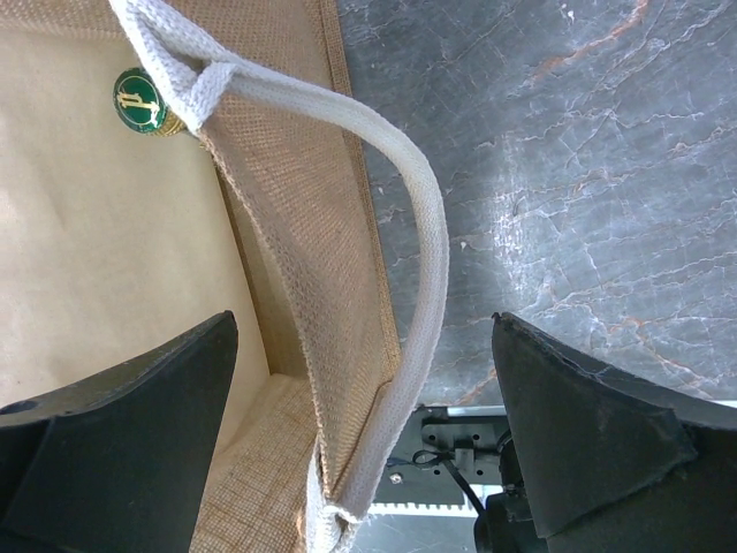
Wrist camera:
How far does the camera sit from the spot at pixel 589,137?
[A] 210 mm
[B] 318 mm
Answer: [B] 318 mm
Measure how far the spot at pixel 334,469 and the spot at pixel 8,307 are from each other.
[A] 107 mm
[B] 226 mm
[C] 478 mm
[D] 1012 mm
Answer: [B] 226 mm
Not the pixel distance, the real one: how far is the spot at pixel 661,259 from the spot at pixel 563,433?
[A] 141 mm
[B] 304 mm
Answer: [B] 304 mm
